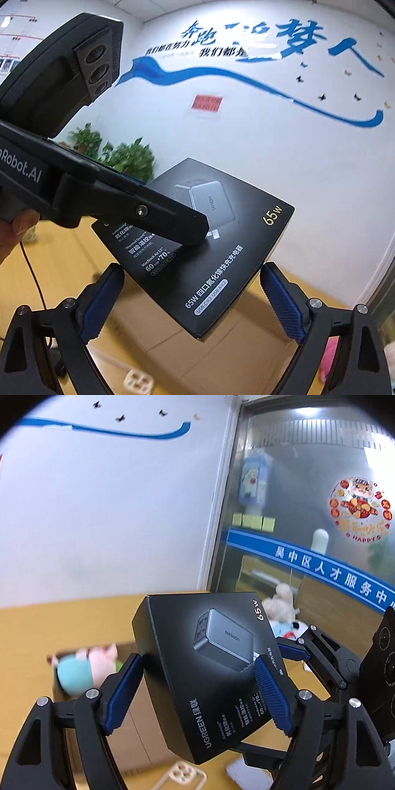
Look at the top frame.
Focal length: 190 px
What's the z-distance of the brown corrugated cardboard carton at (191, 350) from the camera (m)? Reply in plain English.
The range from the camera to the brown corrugated cardboard carton at (191, 350) is 0.309 metres.
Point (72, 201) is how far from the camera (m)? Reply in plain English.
Looking through the camera, point (72, 201) is about 0.059 metres away.
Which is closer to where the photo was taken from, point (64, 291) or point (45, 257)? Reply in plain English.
Comparing point (64, 291) and point (45, 257), the smaller distance from the camera belongs to point (64, 291).
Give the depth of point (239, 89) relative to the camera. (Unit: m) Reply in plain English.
In this image, the depth of point (239, 89) is roughly 1.048 metres.
